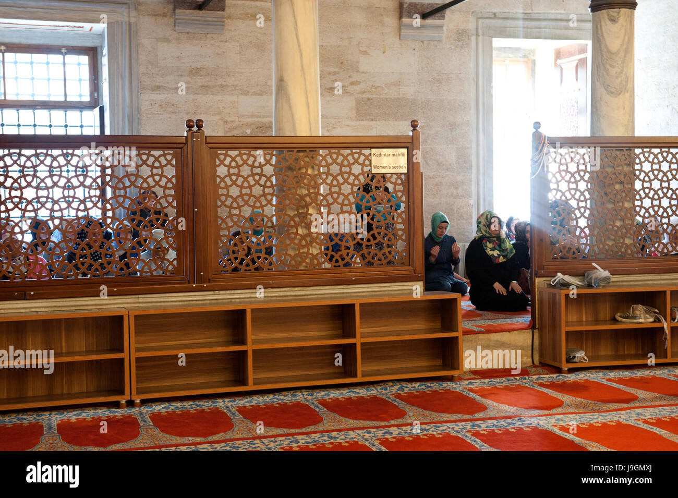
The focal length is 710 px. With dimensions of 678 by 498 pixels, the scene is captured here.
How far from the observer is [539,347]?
17.5 feet

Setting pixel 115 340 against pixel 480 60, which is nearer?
pixel 115 340

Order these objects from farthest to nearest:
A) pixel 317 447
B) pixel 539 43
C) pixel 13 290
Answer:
1. pixel 539 43
2. pixel 13 290
3. pixel 317 447

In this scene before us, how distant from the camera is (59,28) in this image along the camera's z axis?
7656 millimetres

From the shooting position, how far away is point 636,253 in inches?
218

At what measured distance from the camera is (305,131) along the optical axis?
5.22m

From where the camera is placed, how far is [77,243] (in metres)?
5.01

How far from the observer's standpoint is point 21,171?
172 inches

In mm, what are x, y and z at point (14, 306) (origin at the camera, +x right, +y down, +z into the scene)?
(-1973, 349, 4309)

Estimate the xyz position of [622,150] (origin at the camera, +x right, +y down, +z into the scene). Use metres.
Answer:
(2.17, -0.75, 5.43)

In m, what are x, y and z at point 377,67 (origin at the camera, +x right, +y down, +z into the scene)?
(0.46, -2.17, 8.44)

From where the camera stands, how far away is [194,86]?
780 cm

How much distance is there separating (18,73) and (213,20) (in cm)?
218

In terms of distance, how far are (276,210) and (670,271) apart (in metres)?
3.11

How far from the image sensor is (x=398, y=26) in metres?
8.53

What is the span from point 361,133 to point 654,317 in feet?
13.7

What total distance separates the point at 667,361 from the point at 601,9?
3029mm

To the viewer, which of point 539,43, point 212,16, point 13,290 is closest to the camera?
point 13,290

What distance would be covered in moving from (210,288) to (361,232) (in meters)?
1.09

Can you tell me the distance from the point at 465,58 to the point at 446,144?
1116 millimetres

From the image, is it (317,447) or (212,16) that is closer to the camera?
(317,447)

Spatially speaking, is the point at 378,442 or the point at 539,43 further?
the point at 539,43

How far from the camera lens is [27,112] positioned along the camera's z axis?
7.71m
